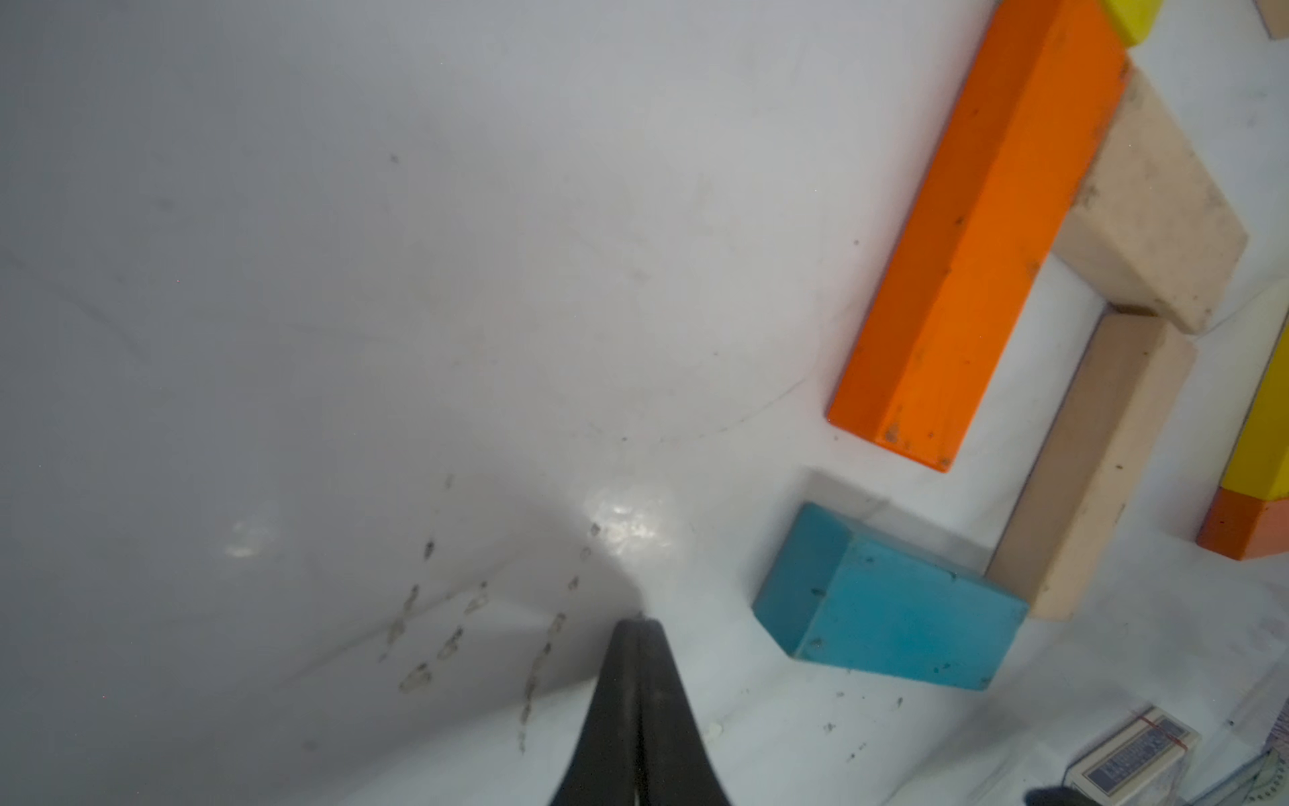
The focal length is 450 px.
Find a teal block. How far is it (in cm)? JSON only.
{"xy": [900, 614], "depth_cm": 10.7}
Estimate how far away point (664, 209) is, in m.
0.07
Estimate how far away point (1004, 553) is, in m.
0.14
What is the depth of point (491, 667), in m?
0.09
